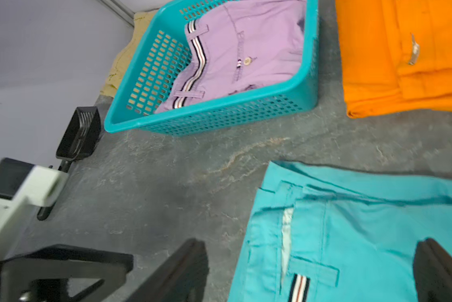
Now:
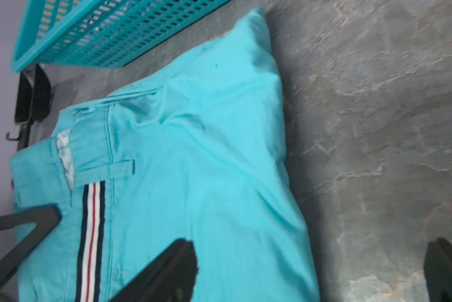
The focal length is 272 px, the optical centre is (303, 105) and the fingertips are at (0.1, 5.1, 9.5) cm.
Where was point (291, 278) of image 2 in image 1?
out of view
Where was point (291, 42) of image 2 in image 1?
[341, 164]
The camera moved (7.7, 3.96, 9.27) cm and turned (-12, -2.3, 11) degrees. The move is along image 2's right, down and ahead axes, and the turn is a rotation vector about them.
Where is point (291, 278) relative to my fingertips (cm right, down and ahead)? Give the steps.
Match in image 1: out of view, so can't triangulate
Depth by eye ~ 16.8 cm
Right of the camera ~ -0.7 cm
Down from the camera ~ 10.0 cm
Offset = (right, down, depth) - fingertips = (-0.7, 10.0, 16.8) - (0.1, 5.1, 9.5) = (-0.8, 4.9, 7.3) cm
If I closed now, would that point be between the fingertips? no
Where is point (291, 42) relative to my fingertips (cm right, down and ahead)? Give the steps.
Match in image 1: (341, 164)
Lens distortion: small
Without the rotation = (341, 164) rotated by (12, 2.3, -11) degrees = (356, 97)
Parallax in x = 356 - 291 = 65 px
Pixels from centre = 356 - 303 = 53 px
Depth = (focal length * move right - pixels from centre * move ahead) / parallax = (272 * 7.7 - 53 * 9.27) / 65 = (2094.4 - 491.31) / 65 = 1603.09 / 65 = 24.7 cm
Right of the camera ~ -1.1 cm
Down from the camera ~ -5.3 cm
Offset = (right, down, depth) - fingertips = (-1.1, -5.3, 24.7) - (0.1, 5.1, 9.5) = (-1.2, -10.4, 15.2) cm
If I closed now, would that point be between the fingertips? no
